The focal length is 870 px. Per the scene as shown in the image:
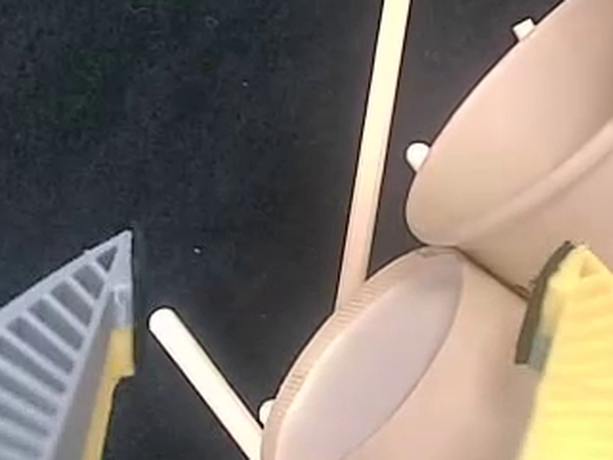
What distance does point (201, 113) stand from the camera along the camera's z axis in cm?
18.7

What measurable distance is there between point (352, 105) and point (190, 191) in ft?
0.135

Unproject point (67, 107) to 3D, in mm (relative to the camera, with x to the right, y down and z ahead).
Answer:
(-51, -26, 181)

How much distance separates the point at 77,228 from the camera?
0.604 feet

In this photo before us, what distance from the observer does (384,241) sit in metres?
0.199

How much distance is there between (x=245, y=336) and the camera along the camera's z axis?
19.4 centimetres

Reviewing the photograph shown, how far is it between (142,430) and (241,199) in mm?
54

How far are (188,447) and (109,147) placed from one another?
0.221ft

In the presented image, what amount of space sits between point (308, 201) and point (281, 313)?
2.6cm

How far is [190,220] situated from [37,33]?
0.052 metres

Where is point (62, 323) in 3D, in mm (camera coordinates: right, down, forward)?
(-30, 12, 106)

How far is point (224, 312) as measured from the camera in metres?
0.193

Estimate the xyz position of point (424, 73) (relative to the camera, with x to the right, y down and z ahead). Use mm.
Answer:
(27, -36, 197)

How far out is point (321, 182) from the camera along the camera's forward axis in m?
0.194

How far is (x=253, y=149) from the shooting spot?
0.190 m

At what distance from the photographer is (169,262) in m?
0.189

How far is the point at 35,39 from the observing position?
179 millimetres

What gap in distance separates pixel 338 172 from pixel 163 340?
0.175 ft
